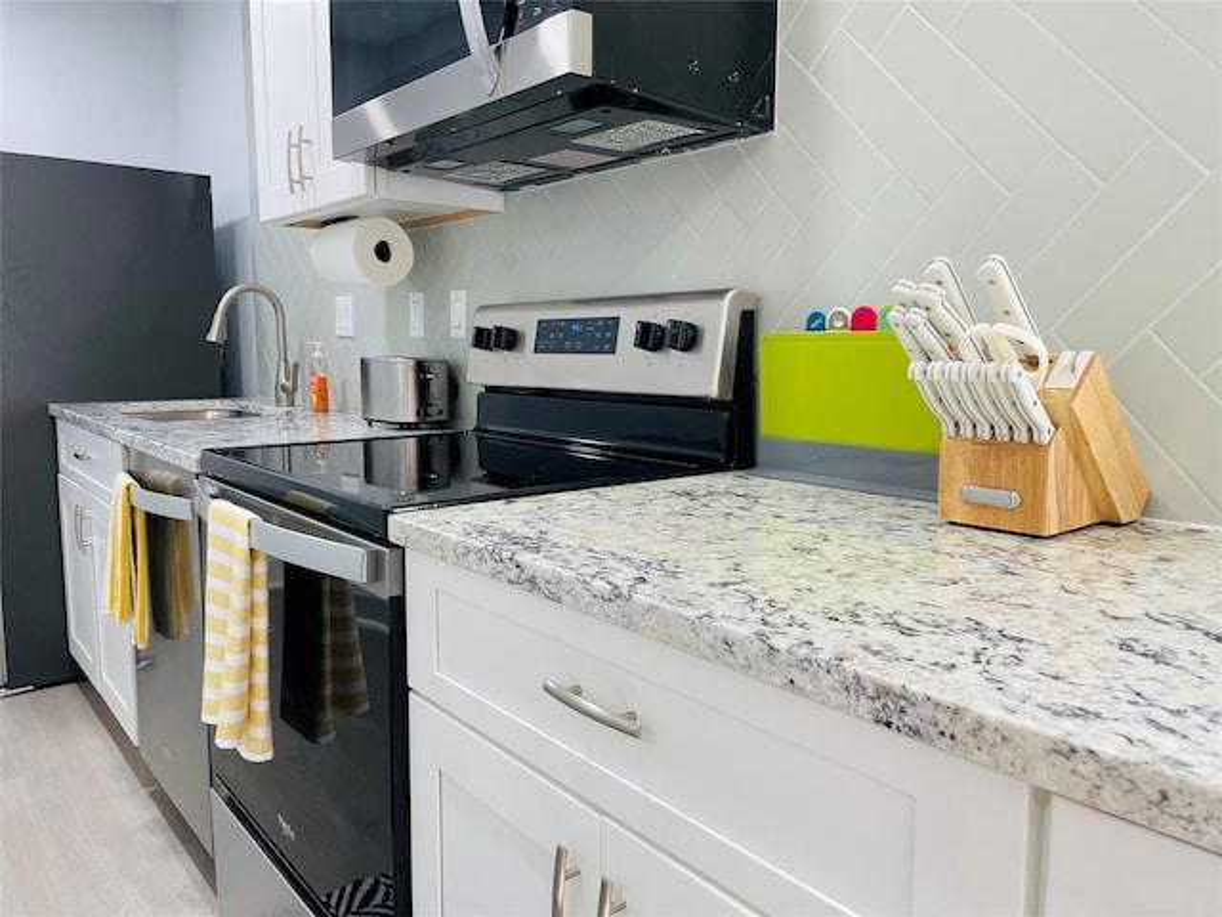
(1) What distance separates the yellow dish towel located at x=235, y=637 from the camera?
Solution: 1.58 metres.
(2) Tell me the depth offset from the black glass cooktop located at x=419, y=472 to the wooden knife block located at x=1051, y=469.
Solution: -0.41 metres.
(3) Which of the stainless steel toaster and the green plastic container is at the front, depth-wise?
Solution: The green plastic container.
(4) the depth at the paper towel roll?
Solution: 2.29 metres.
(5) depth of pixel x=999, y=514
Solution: 1.25 metres.
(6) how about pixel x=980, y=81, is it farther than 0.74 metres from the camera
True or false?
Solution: True.
